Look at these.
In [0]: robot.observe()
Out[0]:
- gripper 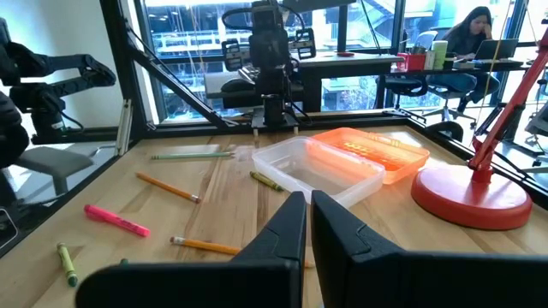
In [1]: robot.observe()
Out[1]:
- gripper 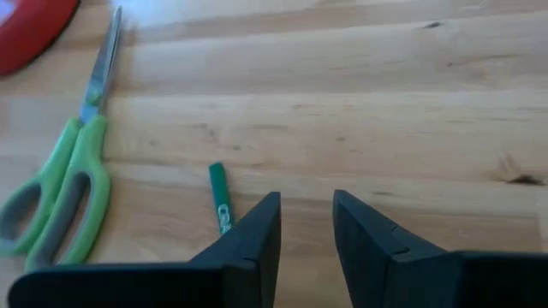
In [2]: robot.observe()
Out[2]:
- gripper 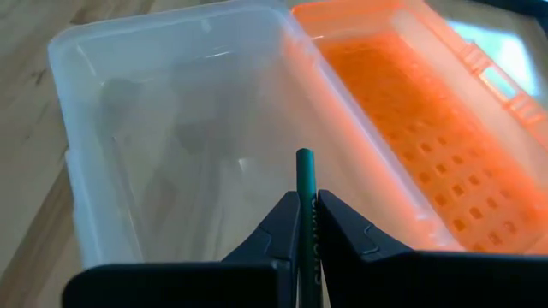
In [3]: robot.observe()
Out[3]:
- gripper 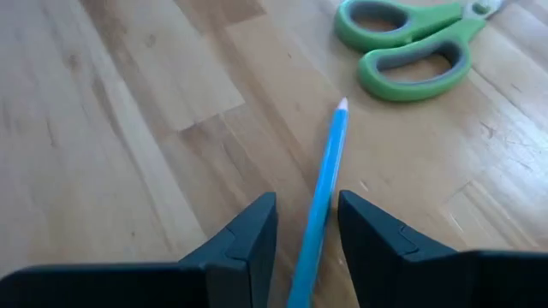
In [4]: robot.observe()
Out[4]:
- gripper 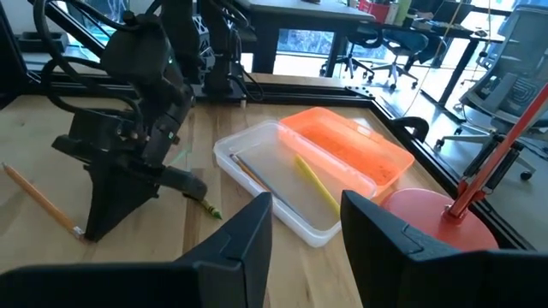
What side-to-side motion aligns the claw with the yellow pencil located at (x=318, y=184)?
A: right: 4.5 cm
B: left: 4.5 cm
A
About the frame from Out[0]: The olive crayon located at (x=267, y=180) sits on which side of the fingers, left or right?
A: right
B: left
B
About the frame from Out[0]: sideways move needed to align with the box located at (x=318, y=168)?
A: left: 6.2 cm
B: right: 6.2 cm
B
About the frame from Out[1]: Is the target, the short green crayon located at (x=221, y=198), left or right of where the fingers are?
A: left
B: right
A
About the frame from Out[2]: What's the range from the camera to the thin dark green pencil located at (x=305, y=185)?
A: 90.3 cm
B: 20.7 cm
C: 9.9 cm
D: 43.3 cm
C
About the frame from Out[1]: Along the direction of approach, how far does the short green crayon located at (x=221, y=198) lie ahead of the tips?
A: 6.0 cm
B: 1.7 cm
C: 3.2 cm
C
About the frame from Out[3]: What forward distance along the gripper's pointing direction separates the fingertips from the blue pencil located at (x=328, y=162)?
0.7 cm.
